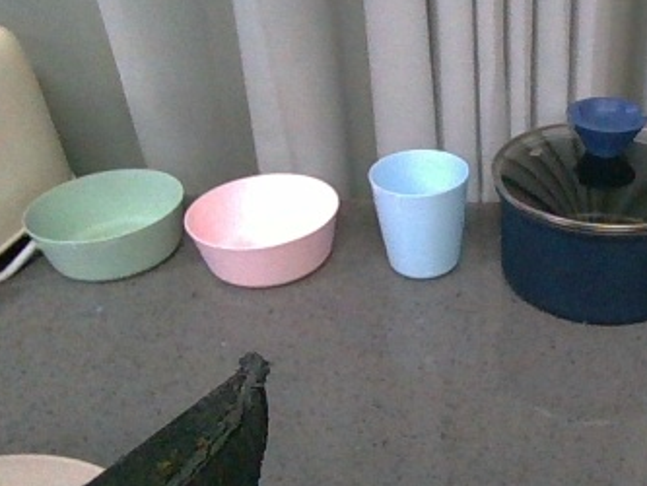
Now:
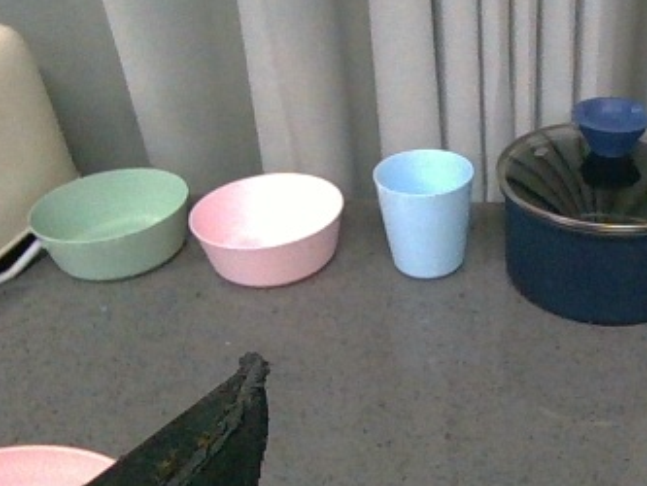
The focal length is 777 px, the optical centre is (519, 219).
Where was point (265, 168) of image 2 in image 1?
[260, 168]
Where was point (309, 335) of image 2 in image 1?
[305, 335]
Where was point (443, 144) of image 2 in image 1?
[439, 144]
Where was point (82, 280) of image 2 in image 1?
[77, 281]
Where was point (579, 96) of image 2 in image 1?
[575, 95]
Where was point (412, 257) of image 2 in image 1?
[408, 257]
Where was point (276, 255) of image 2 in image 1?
[272, 255]
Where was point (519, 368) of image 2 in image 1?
[515, 368]
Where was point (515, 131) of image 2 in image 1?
[511, 131]
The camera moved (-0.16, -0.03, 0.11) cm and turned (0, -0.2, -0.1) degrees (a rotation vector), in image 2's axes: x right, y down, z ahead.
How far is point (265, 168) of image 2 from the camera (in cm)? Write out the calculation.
In image 1: (260, 168)
Lens distortion: small
Corrected for the turn = (260, 168) rotated by (0, 0.2, 0.1) degrees = (263, 168)
Shift in x = 263 - 265 = -2 px, too small to triangulate
Estimated depth ≈ 69.0 cm
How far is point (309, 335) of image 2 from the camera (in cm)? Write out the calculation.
In image 1: (305, 335)
Lens distortion: small
Corrected for the turn = (305, 335) rotated by (0, 0.2, 0.1) degrees = (308, 335)
Shift in x = 308 - 309 = -1 px, too small to triangulate
Estimated depth ≈ 55.2 cm
